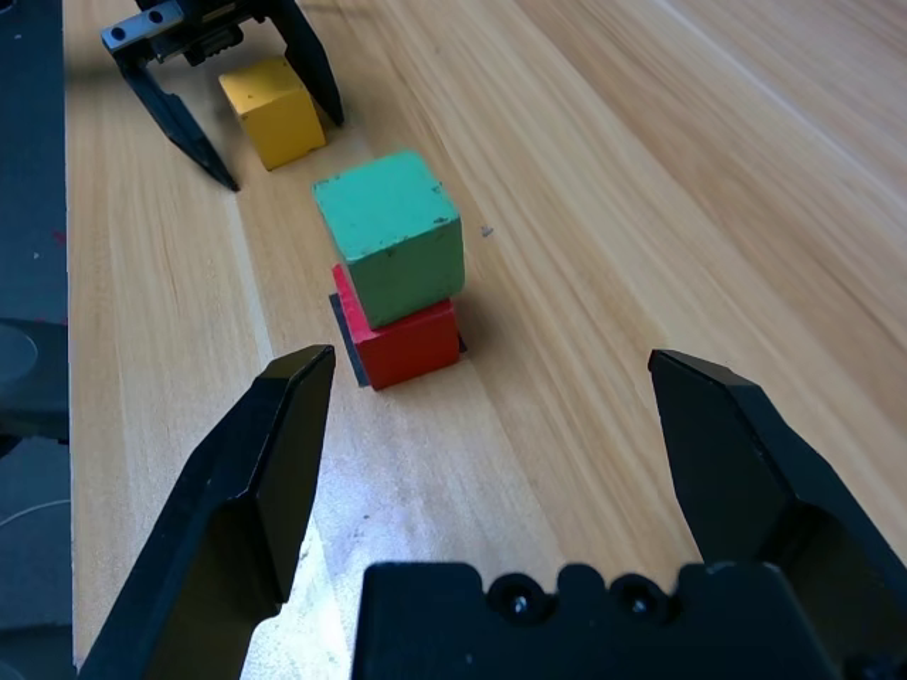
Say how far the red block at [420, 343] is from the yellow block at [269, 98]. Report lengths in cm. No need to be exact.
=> 17 centimetres
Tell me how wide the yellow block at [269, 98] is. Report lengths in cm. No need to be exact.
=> 4 centimetres
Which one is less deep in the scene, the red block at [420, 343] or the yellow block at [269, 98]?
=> the red block
